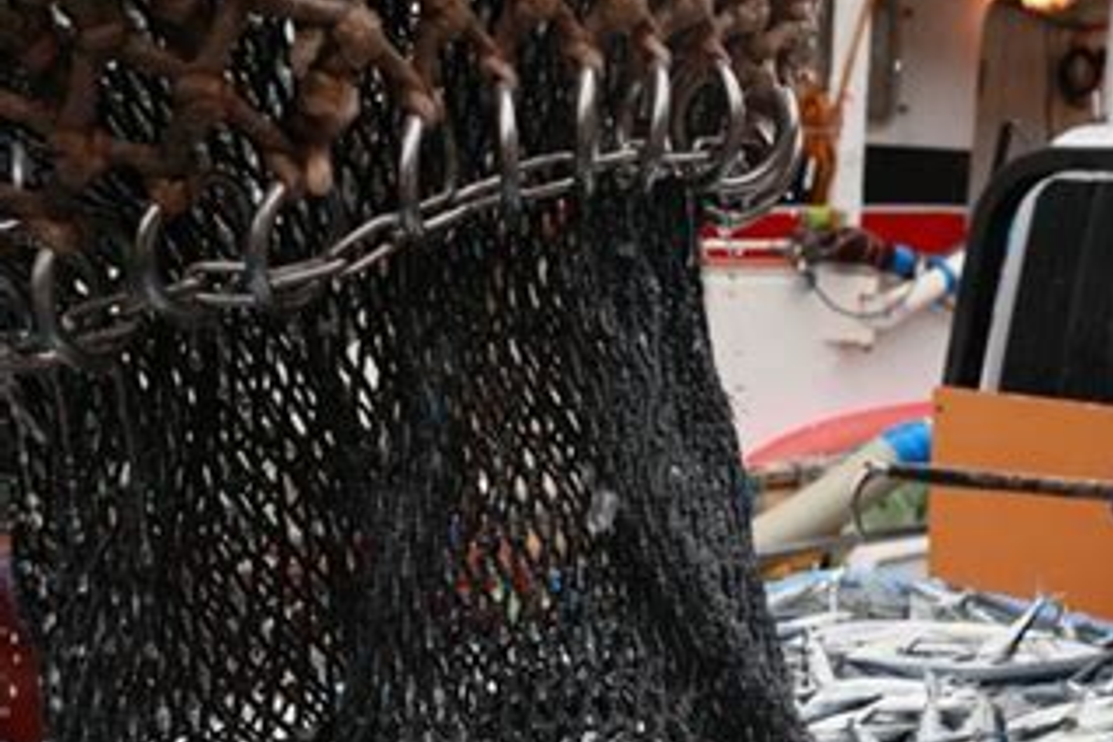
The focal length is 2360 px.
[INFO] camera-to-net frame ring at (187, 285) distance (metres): 1.5
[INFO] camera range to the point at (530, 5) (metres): 1.5
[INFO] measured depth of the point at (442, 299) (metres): 1.5
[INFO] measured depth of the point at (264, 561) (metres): 1.6
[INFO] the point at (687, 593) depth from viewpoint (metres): 1.6
